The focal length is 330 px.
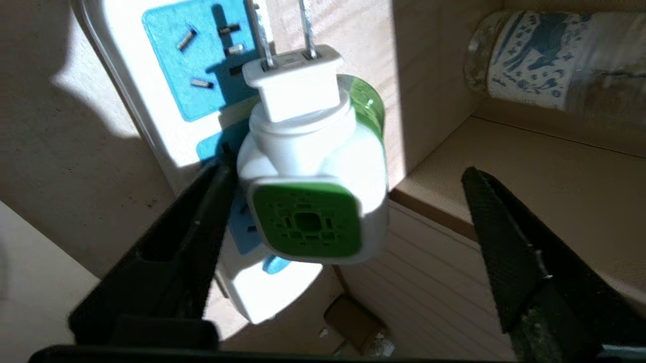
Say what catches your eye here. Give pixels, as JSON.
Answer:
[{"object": "power strip", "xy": [131, 75]}]

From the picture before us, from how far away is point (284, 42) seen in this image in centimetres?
14.4
